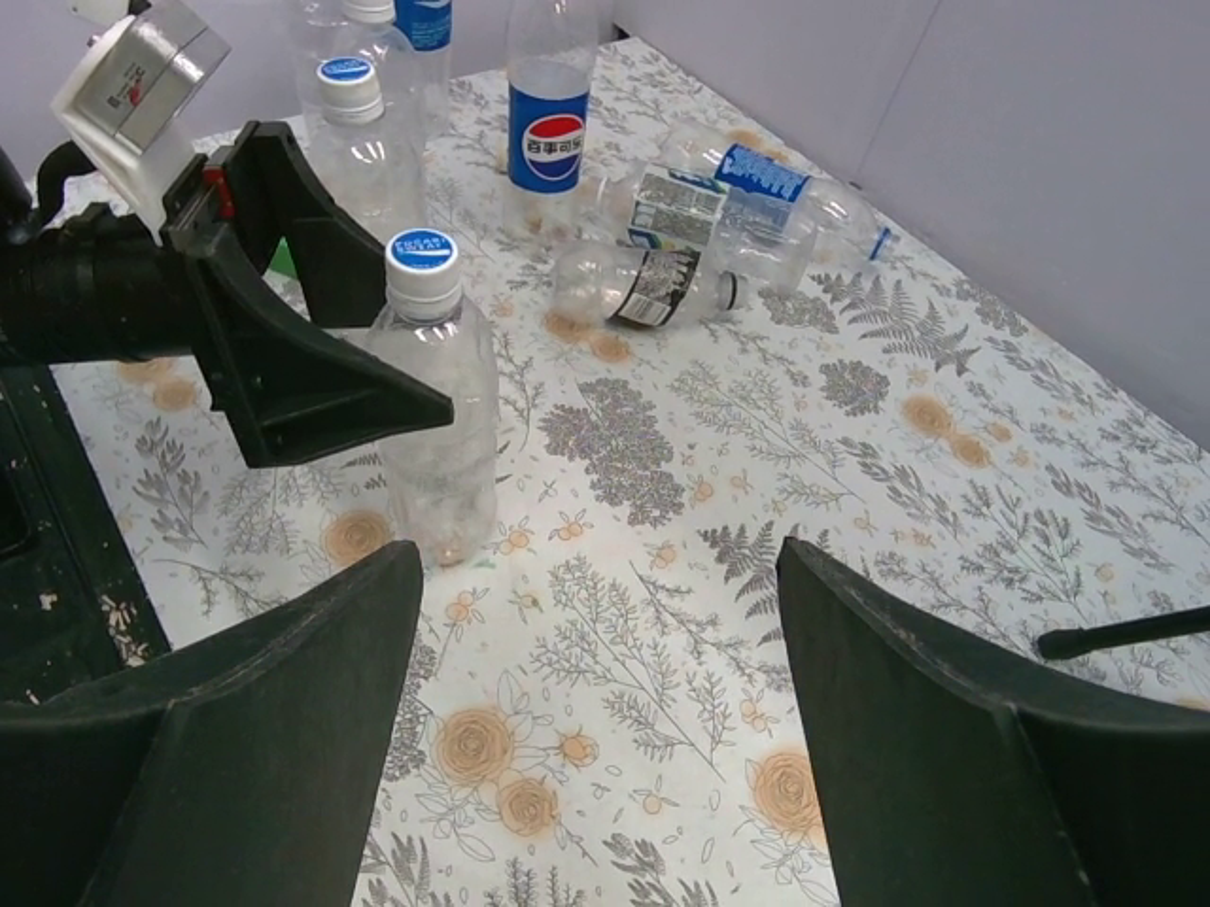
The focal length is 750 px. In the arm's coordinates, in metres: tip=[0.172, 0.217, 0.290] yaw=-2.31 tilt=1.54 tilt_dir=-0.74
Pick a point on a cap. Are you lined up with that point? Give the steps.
Cap: at (350, 93)
Where the gripper would land, going straight down: (543, 844)
Gap right in the image ≈ -0.126 m
Gap up in the image ≈ 0.301 m
Image right, in the arm's axes = (cos(yaw), sin(yaw)) = (cos(-2.31), sin(-2.31)) = (-0.674, -0.739)
Image up, in the arm's axes = (-sin(yaw), cos(yaw)) = (0.739, -0.674)
Move = gap right * image right + gap up * image up = -0.126 * (-0.674, -0.739) + 0.301 * (0.739, -0.674) = (0.307, -0.110) m
Target = tip + move = (0.172, 0.217) + (0.307, -0.110) = (0.479, 0.107) m
Distance to move = sqrt(0.307^2 + (-0.110)^2) = 0.326 m
Lined up (within 0.02 m)? 0.326 >= 0.02, so no
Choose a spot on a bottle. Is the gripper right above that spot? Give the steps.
Bottle: at (430, 331)
Where the gripper would land, going straight down: (543, 844)
Gap right in the image ≈ -0.065 m
Gap up in the image ≈ 0.161 m
Image right, in the arm's axes = (cos(yaw), sin(yaw)) = (cos(-2.31), sin(-2.31)) = (-0.674, -0.739)
Image up, in the arm's axes = (-sin(yaw), cos(yaw)) = (0.739, -0.674)
Move = gap right * image right + gap up * image up = -0.065 * (-0.674, -0.739) + 0.161 * (0.739, -0.674) = (0.163, -0.060) m
Target = tip + move = (0.172, 0.217) + (0.163, -0.060) = (0.335, 0.157) m
Distance to move = sqrt(0.163^2 + (-0.060)^2) = 0.174 m
Lined up (within 0.02 m)? 0.174 >= 0.02, so no
